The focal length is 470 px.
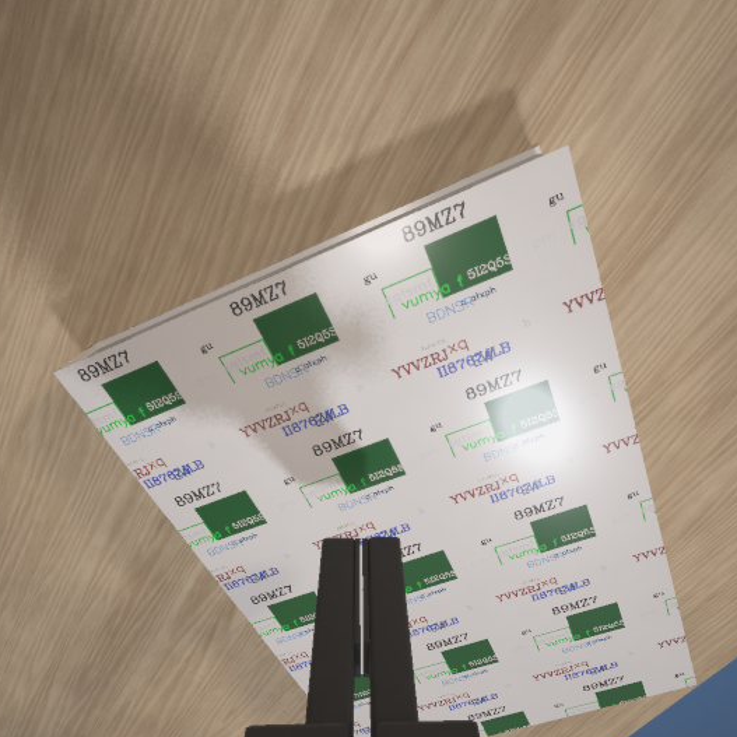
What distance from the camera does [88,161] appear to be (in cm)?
14.8

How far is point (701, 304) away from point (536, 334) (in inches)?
2.80

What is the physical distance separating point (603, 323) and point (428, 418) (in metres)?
0.062

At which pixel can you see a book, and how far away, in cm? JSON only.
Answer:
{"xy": [421, 439], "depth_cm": 16.3}

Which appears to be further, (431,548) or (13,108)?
(431,548)

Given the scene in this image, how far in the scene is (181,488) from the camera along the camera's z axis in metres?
0.172

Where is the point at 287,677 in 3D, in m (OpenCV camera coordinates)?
(-0.044, 0.166, 0.256)

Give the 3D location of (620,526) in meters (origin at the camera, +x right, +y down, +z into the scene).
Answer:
(0.096, 0.060, 0.179)

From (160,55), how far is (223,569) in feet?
0.589

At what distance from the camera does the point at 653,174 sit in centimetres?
14.9

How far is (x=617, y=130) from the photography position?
144 mm

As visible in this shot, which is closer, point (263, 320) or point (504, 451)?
point (263, 320)

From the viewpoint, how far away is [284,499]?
0.571 ft

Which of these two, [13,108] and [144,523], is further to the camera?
[144,523]

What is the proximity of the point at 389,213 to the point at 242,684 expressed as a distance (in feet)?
0.844

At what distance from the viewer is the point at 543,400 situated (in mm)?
156

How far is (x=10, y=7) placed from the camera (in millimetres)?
131

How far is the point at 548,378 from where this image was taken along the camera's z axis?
15.3cm
